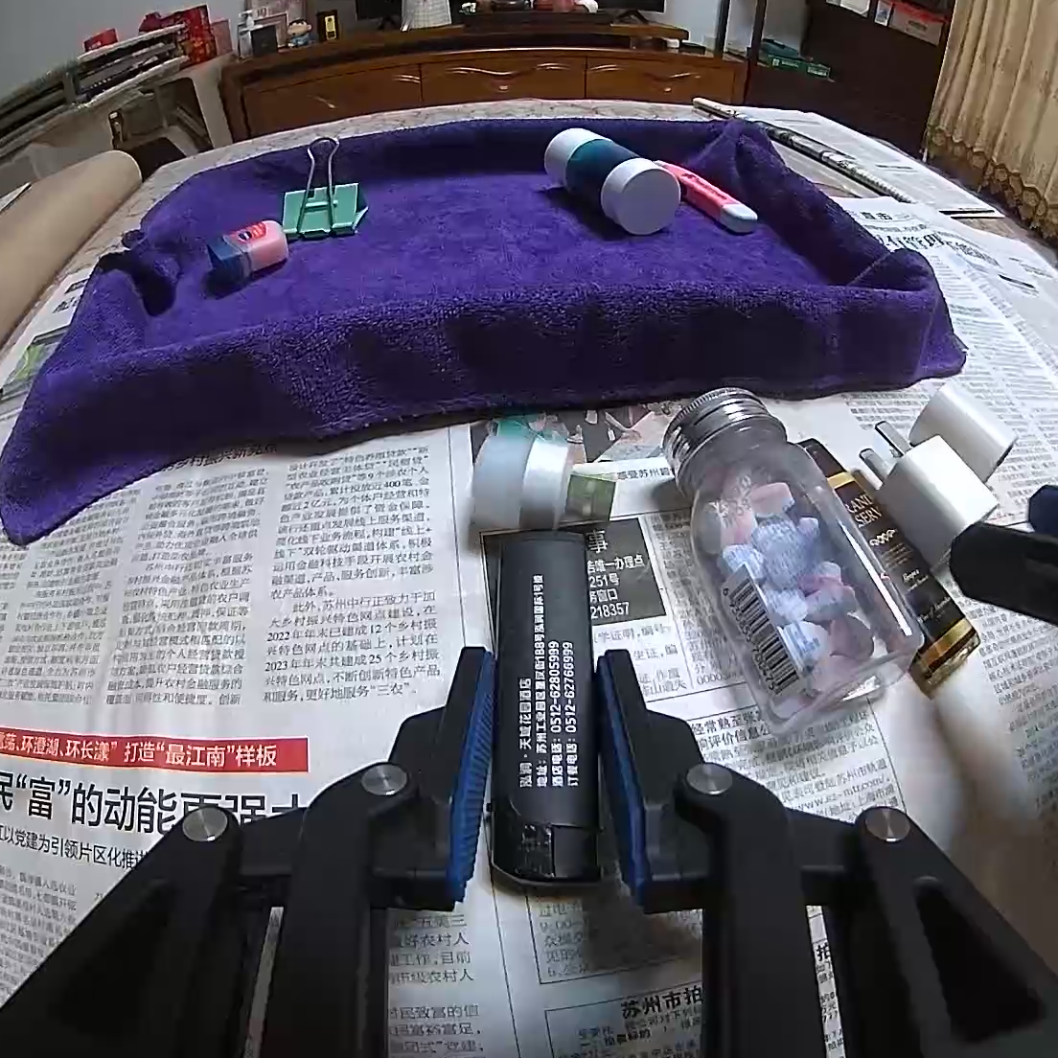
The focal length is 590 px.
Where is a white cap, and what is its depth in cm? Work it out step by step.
Pixel: (519, 482)
Endpoints: (518, 528), (524, 433)
Size in the image = √((524 − 518)² + (528 − 433)²) = 95 px
True size ≈ 2.3 cm
Distance from the camera = focal length × true size / size in the image = 590 × 2.3 / 95 = 14.3 cm
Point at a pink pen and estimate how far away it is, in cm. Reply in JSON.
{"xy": [711, 199], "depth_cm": 26.5}
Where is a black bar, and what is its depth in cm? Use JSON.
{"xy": [543, 688], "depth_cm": 11.7}
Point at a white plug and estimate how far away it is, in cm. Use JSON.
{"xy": [931, 496], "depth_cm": 13.5}
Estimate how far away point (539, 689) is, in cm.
11.6
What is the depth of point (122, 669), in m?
0.12
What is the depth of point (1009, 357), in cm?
22.4
